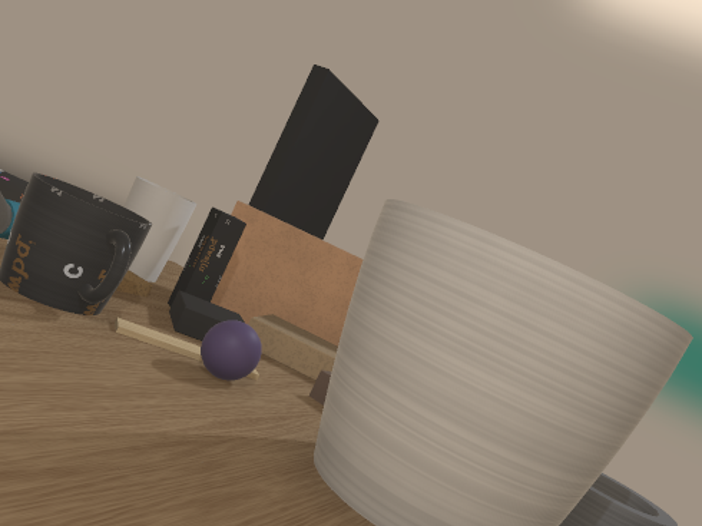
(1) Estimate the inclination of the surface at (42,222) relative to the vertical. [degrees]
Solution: 4°
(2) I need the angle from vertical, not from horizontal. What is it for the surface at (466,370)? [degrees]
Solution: 9°
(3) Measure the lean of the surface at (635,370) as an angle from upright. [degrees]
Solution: 7°
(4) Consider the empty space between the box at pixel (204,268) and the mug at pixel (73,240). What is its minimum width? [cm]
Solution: 9.4 cm
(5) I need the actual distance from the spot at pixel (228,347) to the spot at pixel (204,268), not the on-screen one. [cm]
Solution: 17.7 cm
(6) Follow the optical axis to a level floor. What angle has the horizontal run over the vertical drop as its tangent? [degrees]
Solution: 89°
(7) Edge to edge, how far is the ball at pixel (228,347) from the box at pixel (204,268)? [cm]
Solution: 13.5 cm
